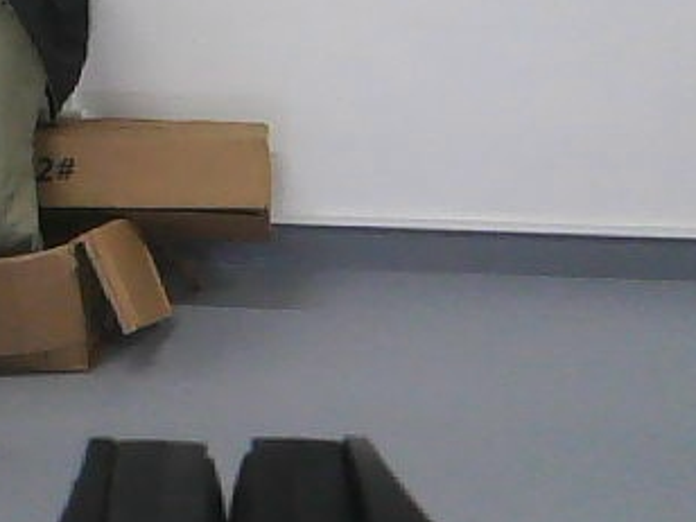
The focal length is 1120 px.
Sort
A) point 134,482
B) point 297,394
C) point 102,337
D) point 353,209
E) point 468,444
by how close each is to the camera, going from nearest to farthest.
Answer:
point 134,482 < point 468,444 < point 297,394 < point 102,337 < point 353,209

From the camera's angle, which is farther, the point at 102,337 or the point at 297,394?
the point at 102,337

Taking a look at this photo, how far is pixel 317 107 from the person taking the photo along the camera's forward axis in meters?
2.400

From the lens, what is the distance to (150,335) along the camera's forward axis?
217.7cm

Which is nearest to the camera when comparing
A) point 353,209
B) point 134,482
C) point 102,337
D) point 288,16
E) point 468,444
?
point 134,482

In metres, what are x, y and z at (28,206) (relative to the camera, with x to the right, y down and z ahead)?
(-0.564, -0.095, 1.933)

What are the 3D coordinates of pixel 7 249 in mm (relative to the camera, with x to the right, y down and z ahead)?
(-591, -19, 1902)

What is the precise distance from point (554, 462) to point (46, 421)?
835 millimetres

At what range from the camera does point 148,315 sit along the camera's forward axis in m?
2.080

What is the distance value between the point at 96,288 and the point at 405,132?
768 mm

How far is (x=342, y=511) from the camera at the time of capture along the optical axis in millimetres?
116

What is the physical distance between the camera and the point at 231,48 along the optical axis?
7.711ft

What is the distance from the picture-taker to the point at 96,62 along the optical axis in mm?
2361

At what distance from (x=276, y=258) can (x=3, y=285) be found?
767 mm

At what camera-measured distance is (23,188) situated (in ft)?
6.374

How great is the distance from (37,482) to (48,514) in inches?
3.47

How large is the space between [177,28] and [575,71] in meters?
0.833

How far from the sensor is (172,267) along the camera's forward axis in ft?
8.025

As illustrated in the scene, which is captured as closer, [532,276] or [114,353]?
[114,353]

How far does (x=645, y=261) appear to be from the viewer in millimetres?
2525

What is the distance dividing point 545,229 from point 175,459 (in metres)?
2.413

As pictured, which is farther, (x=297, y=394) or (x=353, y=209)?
(x=353, y=209)

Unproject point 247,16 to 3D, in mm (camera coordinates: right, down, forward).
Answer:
(-210, -513, 2326)
